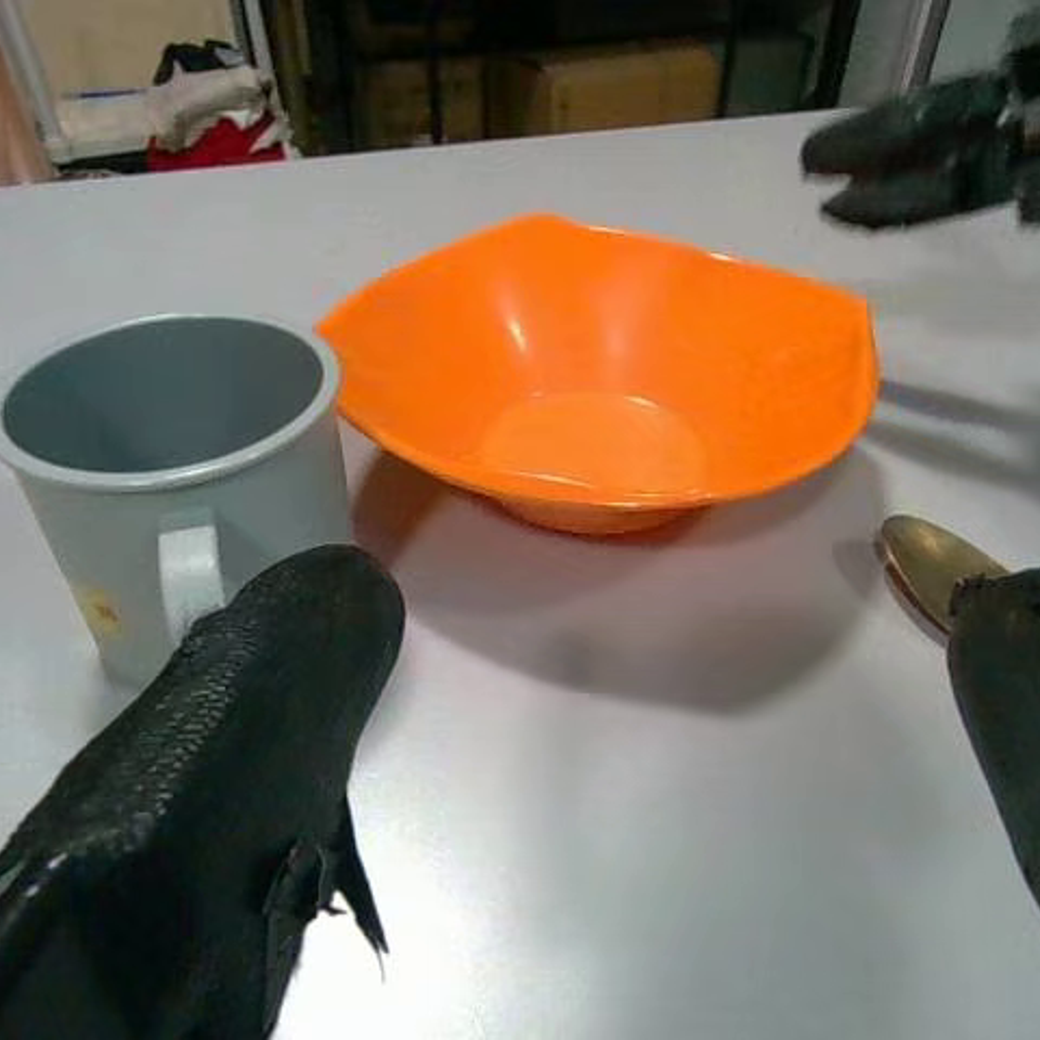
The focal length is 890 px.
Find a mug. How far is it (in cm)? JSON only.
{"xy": [167, 443], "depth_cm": 25.6}
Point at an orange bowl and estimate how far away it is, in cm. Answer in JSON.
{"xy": [605, 380], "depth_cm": 37.4}
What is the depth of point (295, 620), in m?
0.077
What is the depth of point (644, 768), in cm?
24.5
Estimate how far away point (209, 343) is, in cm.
25.5
